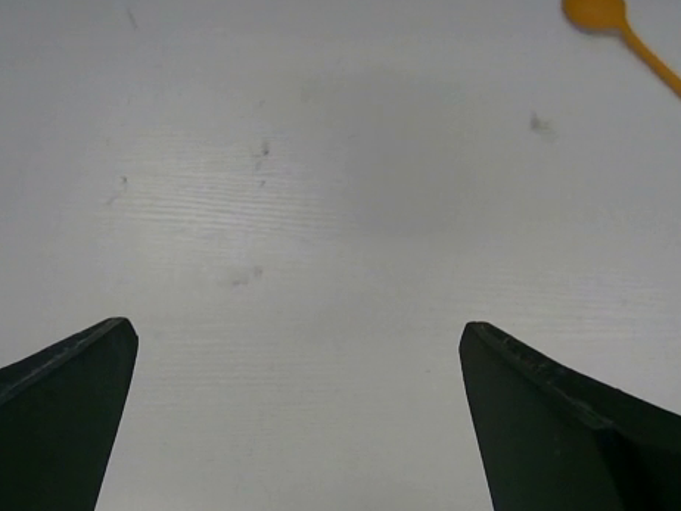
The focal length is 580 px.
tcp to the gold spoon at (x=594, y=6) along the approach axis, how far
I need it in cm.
approximately 32.2 cm
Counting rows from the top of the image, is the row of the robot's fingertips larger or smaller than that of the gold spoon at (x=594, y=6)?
larger
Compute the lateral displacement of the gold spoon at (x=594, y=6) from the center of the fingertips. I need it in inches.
7.9 in to the right
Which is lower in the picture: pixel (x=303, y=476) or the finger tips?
pixel (x=303, y=476)
